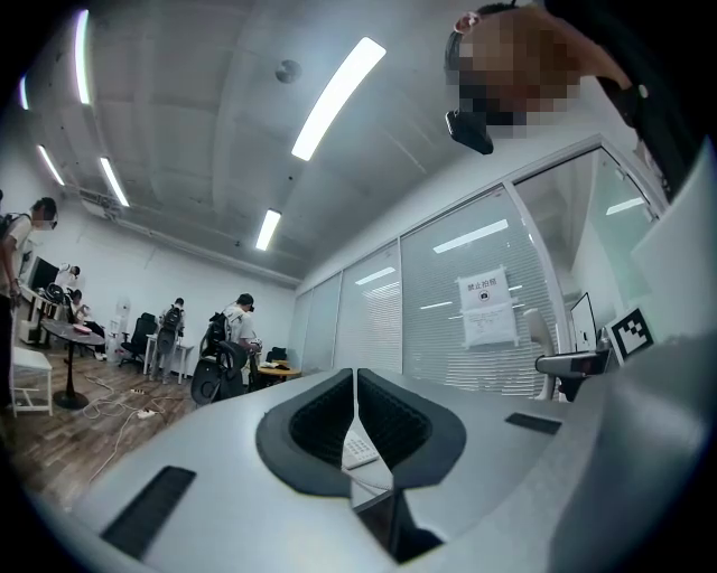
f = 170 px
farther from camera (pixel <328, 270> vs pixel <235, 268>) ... pixel <235, 268>
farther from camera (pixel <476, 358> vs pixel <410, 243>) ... pixel <410, 243>
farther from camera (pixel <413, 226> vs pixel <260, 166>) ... pixel <260, 166>
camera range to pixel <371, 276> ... 1.9 m
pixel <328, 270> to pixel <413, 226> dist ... 1.8 m
